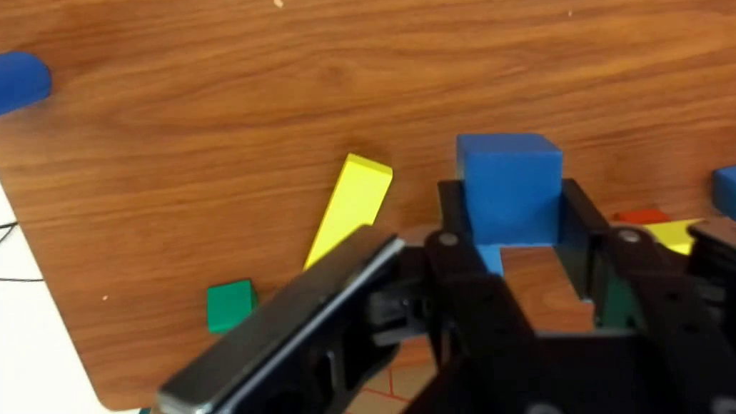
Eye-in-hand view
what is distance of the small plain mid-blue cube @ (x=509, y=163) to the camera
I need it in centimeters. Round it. 16 cm.
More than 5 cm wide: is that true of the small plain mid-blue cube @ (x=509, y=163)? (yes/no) No.
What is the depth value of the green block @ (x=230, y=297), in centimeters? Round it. 34 cm.
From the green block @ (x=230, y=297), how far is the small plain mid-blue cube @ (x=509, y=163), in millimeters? 253 mm.
